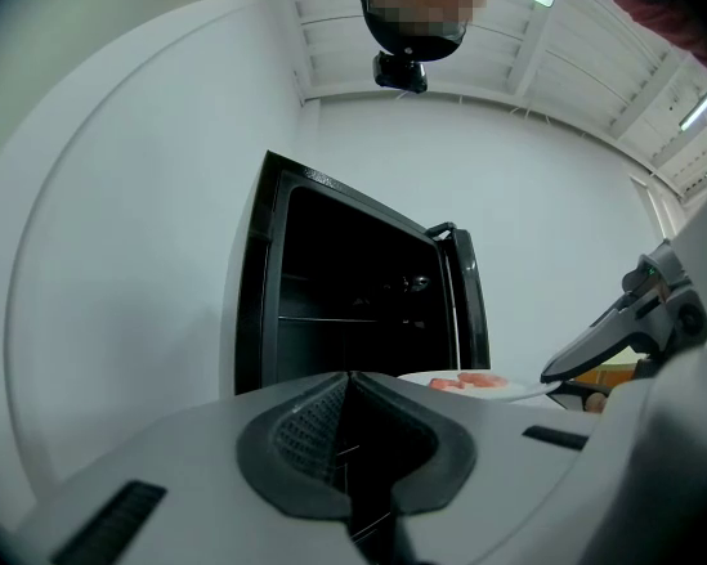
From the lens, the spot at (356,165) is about 49.1 inches away.
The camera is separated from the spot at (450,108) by 51.4 inches.
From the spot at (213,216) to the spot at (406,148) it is 53.5 inches.
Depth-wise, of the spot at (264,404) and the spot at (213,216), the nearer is the spot at (264,404).
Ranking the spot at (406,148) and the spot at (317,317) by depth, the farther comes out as the spot at (406,148).
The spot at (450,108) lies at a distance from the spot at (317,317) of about 82.5 inches.
